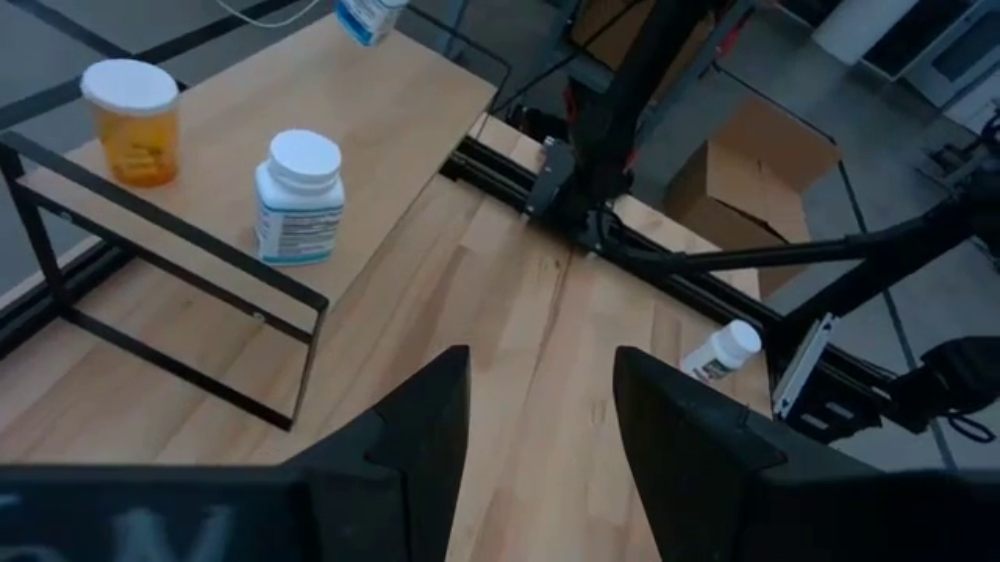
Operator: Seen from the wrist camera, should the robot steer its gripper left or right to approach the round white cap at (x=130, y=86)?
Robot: Left.
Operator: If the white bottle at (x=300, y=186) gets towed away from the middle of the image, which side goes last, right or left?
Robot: Right.
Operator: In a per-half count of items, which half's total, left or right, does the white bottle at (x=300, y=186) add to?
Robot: Left.
